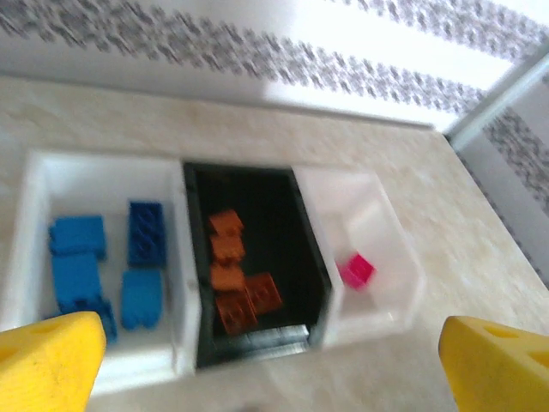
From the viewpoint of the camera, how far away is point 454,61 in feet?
1.954

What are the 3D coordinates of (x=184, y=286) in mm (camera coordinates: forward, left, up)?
(256, 64, -59)

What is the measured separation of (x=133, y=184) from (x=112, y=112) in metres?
0.161

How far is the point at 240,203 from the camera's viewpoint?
38.3 centimetres

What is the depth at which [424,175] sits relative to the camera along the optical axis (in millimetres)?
613

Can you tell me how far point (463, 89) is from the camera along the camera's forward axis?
66.6 centimetres

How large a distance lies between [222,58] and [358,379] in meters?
0.441

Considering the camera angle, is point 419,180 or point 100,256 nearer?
point 100,256

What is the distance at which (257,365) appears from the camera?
0.319 meters

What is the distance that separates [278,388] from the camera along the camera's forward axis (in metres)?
0.315

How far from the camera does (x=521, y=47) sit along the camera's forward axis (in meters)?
0.607

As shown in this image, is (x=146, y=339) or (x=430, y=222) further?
(x=430, y=222)

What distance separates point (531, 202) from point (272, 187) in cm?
58.1

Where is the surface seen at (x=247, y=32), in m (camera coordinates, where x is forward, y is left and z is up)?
(0.453, 0.029, 0.238)

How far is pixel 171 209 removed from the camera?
12.00 inches

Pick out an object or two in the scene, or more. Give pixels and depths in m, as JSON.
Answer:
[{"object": "black bin", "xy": [267, 197], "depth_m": 0.382}]

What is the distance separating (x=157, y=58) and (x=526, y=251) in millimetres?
746

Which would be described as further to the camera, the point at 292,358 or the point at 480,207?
the point at 480,207
